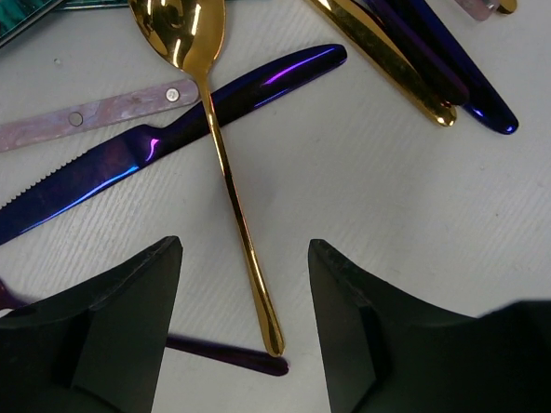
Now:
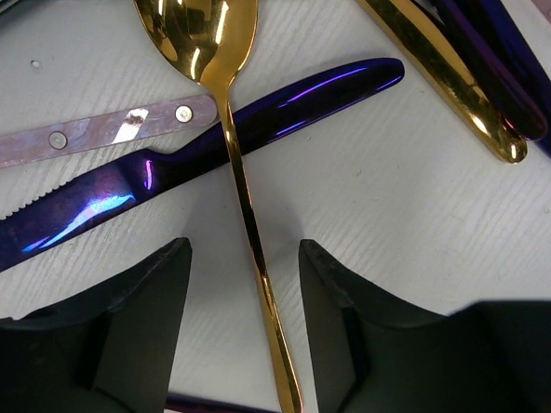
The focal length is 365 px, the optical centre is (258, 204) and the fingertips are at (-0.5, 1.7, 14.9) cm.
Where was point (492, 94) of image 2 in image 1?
[422, 70]
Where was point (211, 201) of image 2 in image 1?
[198, 166]
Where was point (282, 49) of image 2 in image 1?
[249, 42]
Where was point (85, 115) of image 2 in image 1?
[96, 99]
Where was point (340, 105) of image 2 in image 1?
[297, 84]
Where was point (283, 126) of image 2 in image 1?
[252, 103]
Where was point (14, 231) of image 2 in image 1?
[42, 195]
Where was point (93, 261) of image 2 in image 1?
[104, 219]
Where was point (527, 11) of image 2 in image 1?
[447, 3]
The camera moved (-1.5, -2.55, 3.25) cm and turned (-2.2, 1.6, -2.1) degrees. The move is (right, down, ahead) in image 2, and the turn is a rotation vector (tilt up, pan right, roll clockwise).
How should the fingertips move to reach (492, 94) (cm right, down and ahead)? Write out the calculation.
Same point in image 1: (422, 70)
Lens distortion: small
With the camera's turn undone = (422, 70) rotated by (2.2, -1.6, 2.1) degrees = (417, 62)
Parallax in x = 417 - 492 = -75 px
Pixels from centre = 417 - 258 = 159 px
Depth = (focal length * move right - pixels from centre * move ahead) / parallax = (365 * (-1.5) - 159 * 3.25) / (-75) = (-547.5 - 516.75) / (-75) = -1064.25 / (-75) = 14.2 cm
Right of the camera: about 9.3 cm
Down from the camera: about -4.3 cm
From the fingertips = (right, down, depth) - fingertips = (9.3, -4.3, 14.2) - (-0.5, 1.7, 14.9) = (9.8, -6.0, -0.7) cm
Between the fingers? no
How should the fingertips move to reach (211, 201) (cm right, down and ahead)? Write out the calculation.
Same point in image 1: (198, 166)
Lens distortion: small
With the camera's turn undone = (198, 166) rotated by (2.2, -1.6, 2.1) degrees = (189, 149)
Parallax in y = 149 - 201 = -52 px
Pixels from centre = 149 - 204 = -55 px
Depth = (focal length * move down - pixels from centre * move ahead) / parallax = (365 * (-2.55) - (-55) * 3.25) / (-52) = (-930.75 - (-178.75)) / (-52) = -752 / (-52) = 14.5 cm
Right of the camera = (x - centre x) * depth / focal length = (211 - 258) * 14.5 / 365 = -1.9 cm
Down from the camera = (y - centre y) * depth / focal length = (201 - 204) * 14.5 / 365 = -0.1 cm
From the fingertips = (right, down, depth) - fingertips = (-1.9, -0.1, 14.5) - (-0.5, 1.7, 14.9) = (-1.4, -1.8, -0.4) cm
Between the fingers? maybe
